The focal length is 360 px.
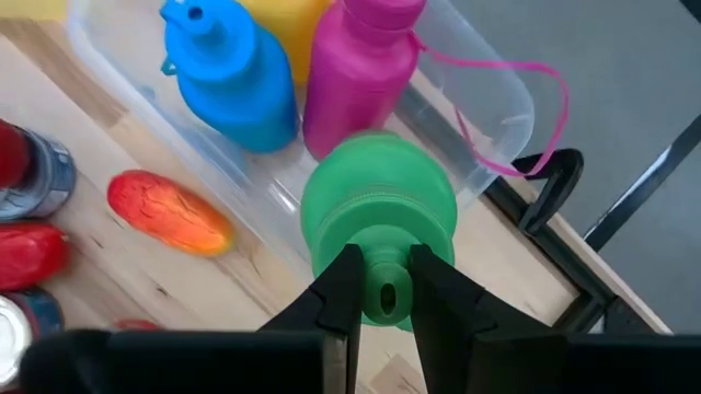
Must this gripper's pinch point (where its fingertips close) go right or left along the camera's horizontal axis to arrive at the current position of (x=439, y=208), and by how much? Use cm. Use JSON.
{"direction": "right", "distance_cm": 2.7}

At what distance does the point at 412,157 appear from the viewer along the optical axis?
156mm

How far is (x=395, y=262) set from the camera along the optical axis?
0.10 m

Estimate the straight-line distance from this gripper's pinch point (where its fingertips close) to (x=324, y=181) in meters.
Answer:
0.06

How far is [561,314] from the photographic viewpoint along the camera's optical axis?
389 mm

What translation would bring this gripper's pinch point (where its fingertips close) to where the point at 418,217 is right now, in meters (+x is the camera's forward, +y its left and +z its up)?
(0.010, -0.012, 0.013)

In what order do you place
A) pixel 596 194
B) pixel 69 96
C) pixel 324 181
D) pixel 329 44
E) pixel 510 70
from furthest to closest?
pixel 596 194 > pixel 69 96 > pixel 510 70 > pixel 329 44 > pixel 324 181

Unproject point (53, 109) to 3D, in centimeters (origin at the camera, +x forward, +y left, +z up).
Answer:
(34.4, 29.1, 8.8)

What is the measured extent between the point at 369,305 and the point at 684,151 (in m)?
1.78

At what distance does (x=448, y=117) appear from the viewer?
37.9 cm

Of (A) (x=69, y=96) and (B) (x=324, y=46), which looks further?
(A) (x=69, y=96)

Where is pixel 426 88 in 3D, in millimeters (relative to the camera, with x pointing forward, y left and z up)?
(376, -79, 118)

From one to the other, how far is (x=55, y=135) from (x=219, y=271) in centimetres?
20.7

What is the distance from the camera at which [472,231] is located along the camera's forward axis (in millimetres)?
382

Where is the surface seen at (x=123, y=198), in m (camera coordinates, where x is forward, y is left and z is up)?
(0.300, 0.194, 0.001)

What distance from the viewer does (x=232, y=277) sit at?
1.167 ft

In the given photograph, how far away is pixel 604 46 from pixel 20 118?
168.5cm

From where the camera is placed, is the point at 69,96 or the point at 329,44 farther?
the point at 69,96

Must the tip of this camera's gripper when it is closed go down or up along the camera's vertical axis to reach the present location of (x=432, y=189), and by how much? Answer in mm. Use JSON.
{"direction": "up", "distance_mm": 23}

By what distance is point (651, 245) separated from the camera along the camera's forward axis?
4.333 feet

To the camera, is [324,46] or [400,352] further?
[400,352]

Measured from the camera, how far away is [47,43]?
34.5 cm

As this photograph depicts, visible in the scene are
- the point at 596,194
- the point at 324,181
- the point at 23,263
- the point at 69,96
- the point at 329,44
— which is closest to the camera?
the point at 324,181

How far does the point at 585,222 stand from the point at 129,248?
1.45m

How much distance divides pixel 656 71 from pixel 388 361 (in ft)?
5.33

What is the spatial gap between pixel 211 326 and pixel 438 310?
33.6cm

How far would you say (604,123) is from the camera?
4.335ft
